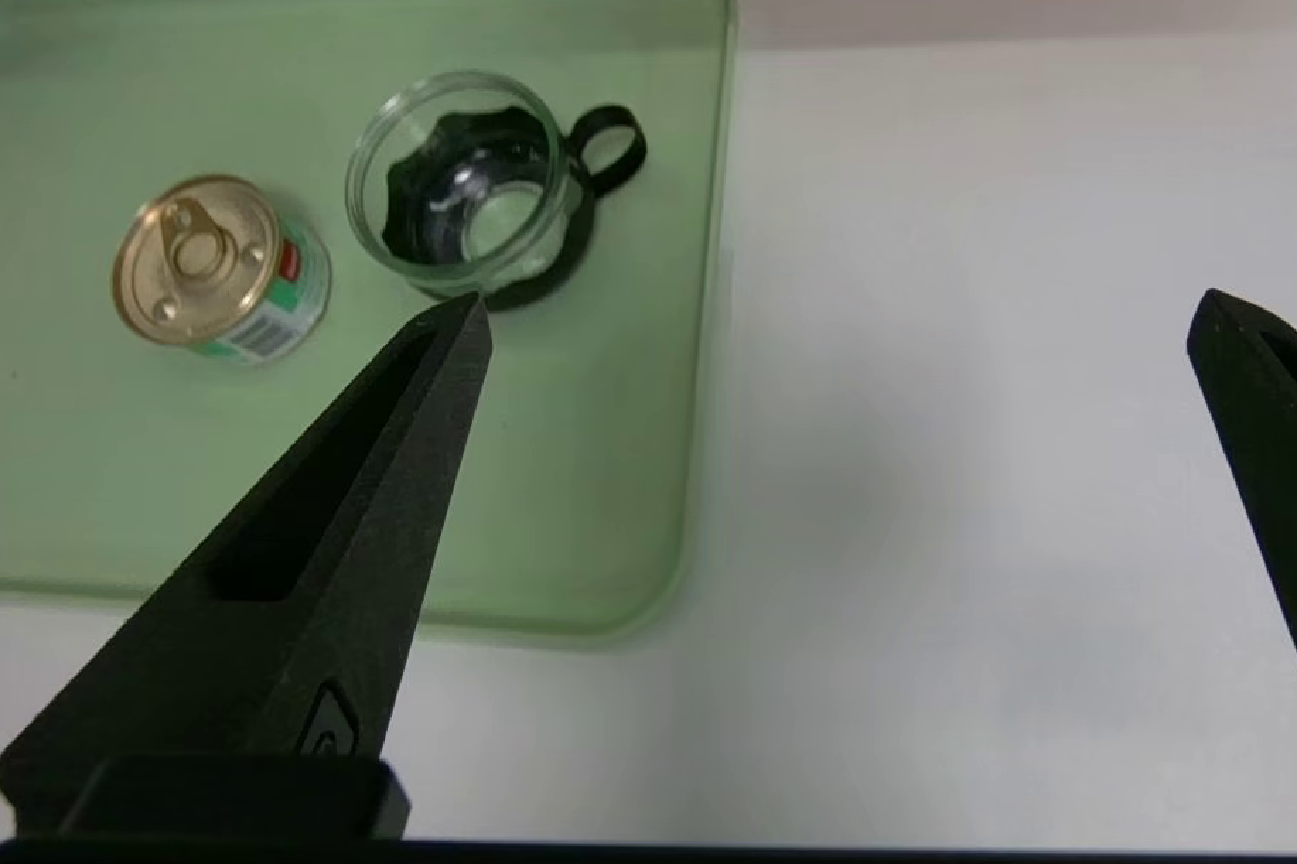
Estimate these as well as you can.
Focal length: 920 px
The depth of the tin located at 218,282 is 323 mm.
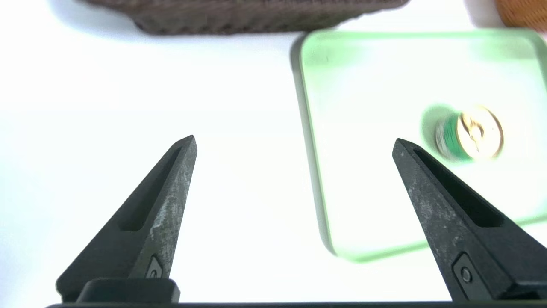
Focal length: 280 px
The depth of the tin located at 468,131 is 313 mm.
